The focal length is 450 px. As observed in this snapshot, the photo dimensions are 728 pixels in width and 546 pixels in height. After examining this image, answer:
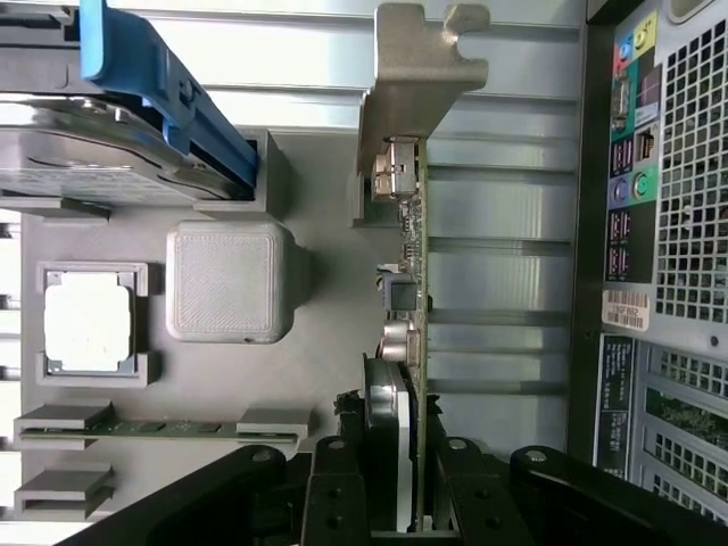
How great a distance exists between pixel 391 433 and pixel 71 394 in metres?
0.207

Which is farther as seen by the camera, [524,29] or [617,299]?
[524,29]

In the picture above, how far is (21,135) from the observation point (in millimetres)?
108

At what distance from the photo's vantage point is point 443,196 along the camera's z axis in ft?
0.814

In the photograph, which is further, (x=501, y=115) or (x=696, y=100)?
(x=501, y=115)

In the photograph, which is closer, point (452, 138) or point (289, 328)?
point (289, 328)

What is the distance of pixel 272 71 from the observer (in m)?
0.245

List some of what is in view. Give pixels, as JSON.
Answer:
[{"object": "gpu", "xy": [414, 261]}]

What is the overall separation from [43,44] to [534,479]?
0.139 m

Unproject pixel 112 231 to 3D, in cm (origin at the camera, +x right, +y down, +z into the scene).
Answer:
(-13.5, -2.5, 24.0)

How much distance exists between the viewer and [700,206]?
17.0 centimetres

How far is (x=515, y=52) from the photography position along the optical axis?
0.804ft

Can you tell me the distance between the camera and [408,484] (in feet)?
0.385

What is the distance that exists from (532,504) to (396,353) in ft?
0.194

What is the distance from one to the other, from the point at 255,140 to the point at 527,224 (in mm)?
151

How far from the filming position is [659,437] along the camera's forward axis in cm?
21.7

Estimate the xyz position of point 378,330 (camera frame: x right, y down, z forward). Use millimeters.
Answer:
(8, 28, 246)

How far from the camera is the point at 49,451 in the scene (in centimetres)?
24.3
